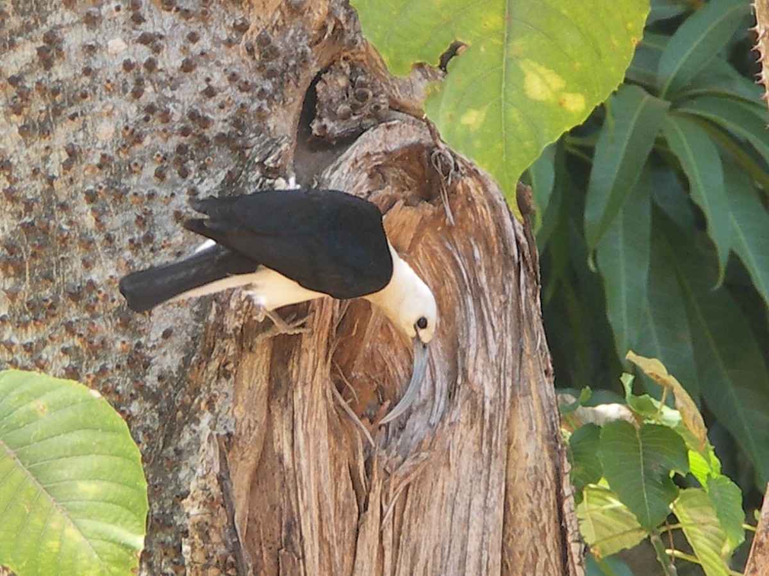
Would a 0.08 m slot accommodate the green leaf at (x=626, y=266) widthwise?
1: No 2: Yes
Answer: 2: Yes
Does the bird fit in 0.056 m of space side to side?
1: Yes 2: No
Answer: 2: No
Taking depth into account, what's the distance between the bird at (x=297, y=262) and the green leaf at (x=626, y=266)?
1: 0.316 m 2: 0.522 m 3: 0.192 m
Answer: 2: 0.522 m
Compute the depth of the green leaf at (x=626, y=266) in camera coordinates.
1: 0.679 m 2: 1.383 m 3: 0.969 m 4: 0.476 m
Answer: 2: 1.383 m
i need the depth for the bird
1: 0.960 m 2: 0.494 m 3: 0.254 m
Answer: 1: 0.960 m
